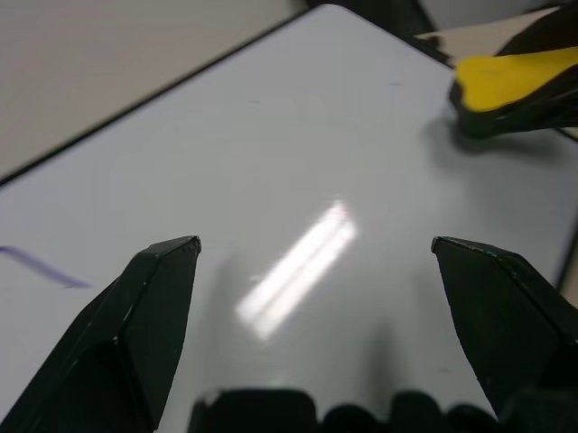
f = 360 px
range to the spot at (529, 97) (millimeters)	154
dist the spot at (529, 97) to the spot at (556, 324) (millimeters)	131
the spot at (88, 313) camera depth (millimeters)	64
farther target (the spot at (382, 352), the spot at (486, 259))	spot at (382, 352)
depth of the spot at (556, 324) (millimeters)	61
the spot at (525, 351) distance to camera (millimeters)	67
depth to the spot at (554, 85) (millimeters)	149
